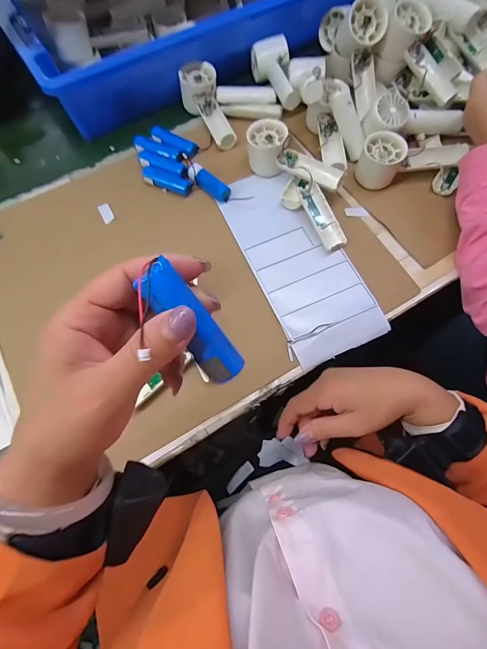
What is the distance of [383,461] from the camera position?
301 millimetres

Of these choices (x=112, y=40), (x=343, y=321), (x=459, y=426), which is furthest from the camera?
(x=112, y=40)

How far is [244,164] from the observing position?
50.7 cm

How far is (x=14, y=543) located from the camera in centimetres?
17.3

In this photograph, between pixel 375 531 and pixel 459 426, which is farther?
pixel 459 426

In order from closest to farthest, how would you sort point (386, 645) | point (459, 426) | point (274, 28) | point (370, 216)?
point (386, 645) → point (459, 426) → point (370, 216) → point (274, 28)

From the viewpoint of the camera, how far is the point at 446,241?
45.4cm

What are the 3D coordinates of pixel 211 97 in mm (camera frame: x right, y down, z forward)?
(-50, -362, 526)

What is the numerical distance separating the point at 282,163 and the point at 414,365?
44.9 cm

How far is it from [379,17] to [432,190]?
25.1cm

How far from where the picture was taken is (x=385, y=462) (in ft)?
0.984

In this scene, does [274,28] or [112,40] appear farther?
[274,28]

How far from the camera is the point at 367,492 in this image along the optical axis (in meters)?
0.248

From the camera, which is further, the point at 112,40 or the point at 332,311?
the point at 112,40

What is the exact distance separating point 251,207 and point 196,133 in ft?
0.565

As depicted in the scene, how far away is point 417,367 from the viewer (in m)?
0.638

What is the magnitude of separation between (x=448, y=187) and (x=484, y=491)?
1.303 ft

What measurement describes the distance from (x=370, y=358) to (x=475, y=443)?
1.253ft

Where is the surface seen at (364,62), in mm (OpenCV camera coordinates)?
(183, -395, 499)

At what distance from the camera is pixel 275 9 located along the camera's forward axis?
1.809 feet

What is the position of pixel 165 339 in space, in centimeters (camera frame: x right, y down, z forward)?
(-3.6, 0.7, 15.4)

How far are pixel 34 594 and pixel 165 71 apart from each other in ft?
2.133

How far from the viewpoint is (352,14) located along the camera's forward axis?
1.507ft
